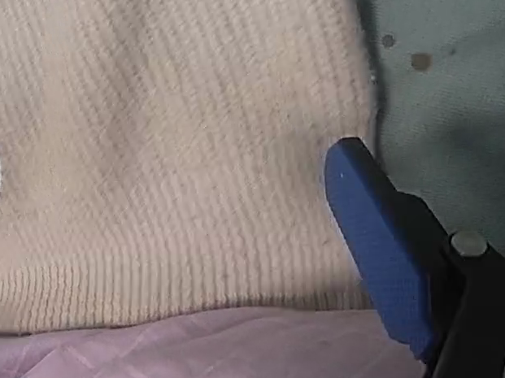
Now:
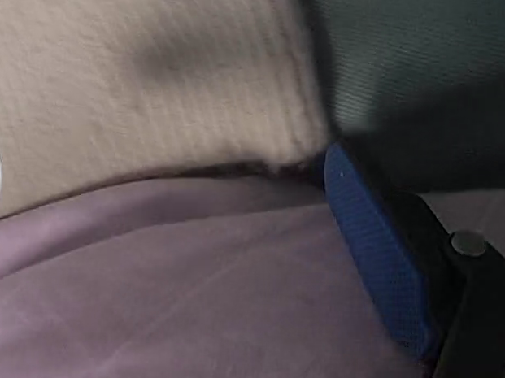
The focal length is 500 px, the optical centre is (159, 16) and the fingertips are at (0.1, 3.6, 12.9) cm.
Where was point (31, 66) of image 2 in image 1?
[189, 228]
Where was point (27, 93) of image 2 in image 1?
[179, 245]
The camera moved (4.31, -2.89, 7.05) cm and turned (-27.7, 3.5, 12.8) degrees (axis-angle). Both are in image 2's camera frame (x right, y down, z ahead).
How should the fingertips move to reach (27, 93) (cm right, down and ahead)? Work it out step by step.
In image 1: (179, 245)
Lens distortion: too large to triangulate
Depth by eye ≈ 16.8 cm
Right of the camera ≈ -4.6 cm
Down from the camera ≈ 2.7 cm
Offset = (right, down, depth) - fingertips = (-4.6, 2.7, 16.8) - (0.1, 3.6, 12.9) = (-4.7, -0.9, 3.9) cm
Between the fingers? no
